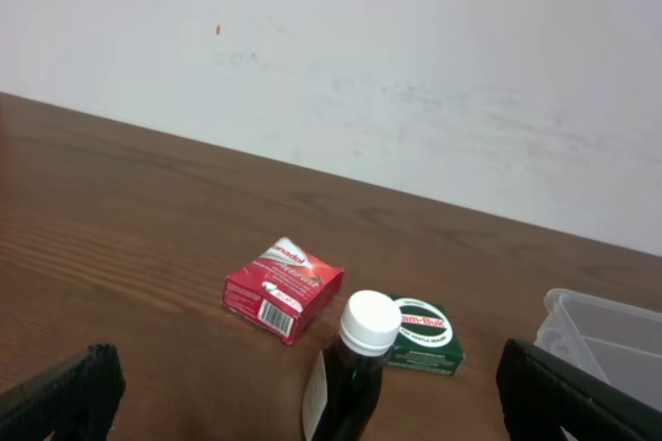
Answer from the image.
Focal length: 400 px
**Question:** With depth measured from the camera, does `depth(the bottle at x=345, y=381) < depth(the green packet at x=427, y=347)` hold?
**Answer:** yes

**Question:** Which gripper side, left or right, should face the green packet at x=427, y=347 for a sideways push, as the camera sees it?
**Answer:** right

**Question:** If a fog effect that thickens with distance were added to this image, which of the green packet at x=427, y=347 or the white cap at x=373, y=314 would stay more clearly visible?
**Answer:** the white cap

